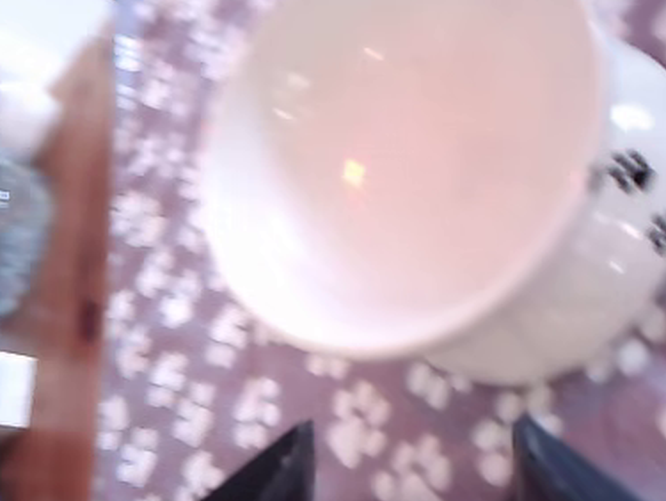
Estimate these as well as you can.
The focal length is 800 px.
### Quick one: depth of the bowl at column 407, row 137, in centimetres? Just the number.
26.0

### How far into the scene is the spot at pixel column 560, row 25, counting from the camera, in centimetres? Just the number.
21.0

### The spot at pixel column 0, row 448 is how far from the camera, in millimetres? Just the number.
576

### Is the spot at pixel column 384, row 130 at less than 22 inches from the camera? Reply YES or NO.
YES

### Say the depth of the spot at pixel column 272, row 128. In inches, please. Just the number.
10.6

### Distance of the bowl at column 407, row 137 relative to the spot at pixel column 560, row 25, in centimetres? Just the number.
6.6

